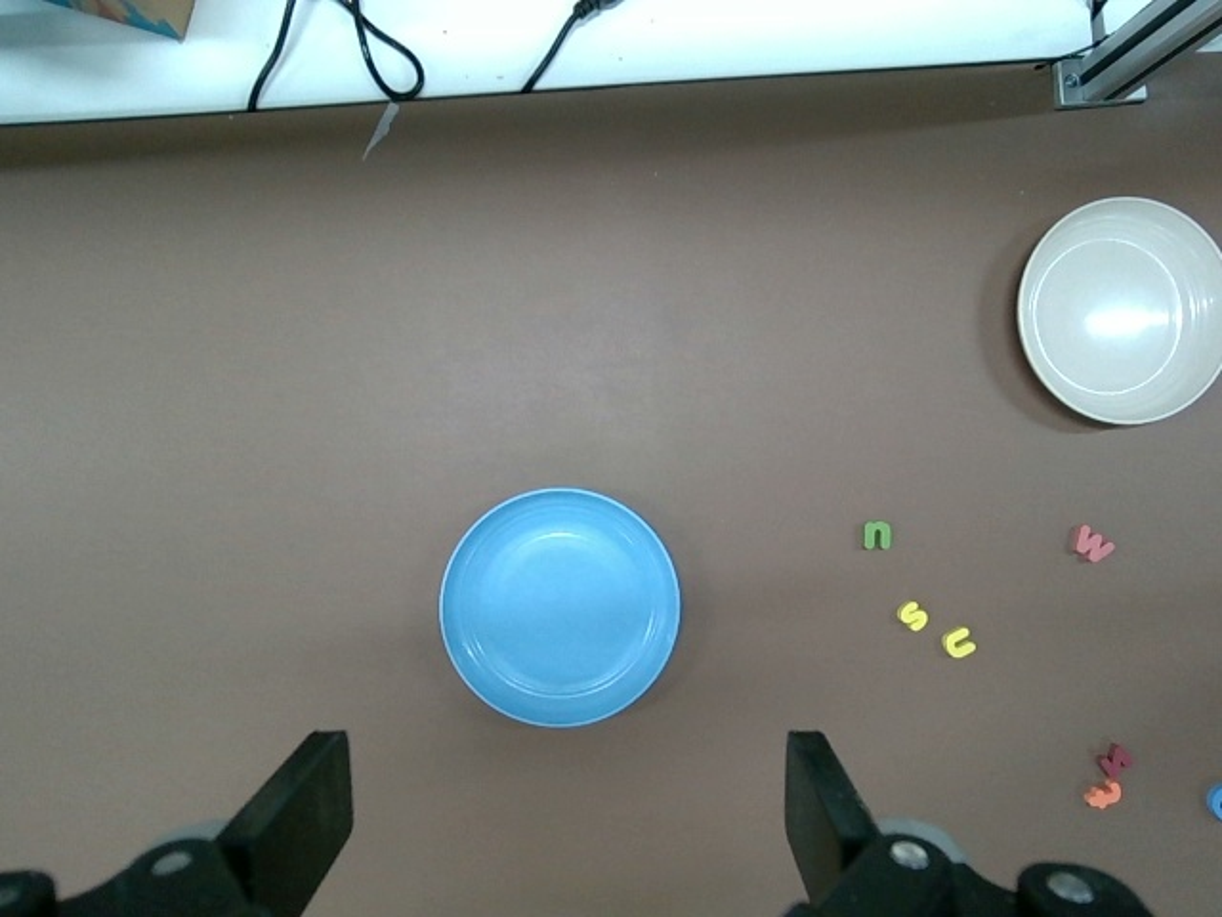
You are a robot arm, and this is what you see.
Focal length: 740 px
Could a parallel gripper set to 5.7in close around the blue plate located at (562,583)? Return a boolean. false
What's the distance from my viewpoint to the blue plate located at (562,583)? 629mm
